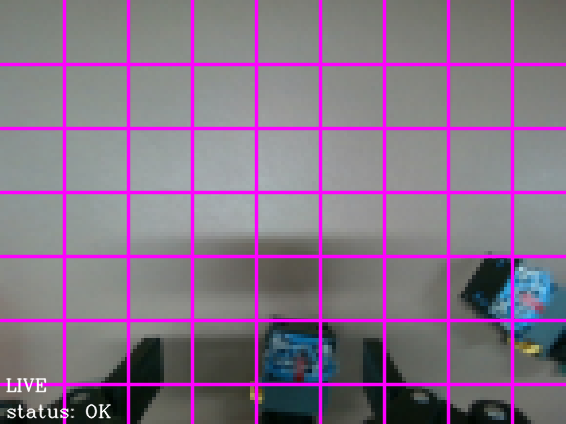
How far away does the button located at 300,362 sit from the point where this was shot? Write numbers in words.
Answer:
Seventeen centimetres
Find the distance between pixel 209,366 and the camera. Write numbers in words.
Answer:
Nineteen centimetres
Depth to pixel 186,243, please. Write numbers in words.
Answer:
Nineteen centimetres
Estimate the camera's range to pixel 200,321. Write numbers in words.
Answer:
Nineteen centimetres
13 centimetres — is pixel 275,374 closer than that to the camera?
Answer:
Nope
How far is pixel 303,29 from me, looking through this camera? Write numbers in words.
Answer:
Twenty centimetres
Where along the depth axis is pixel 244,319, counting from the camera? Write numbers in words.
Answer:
Nineteen centimetres
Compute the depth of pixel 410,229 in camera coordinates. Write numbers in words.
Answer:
Twenty centimetres
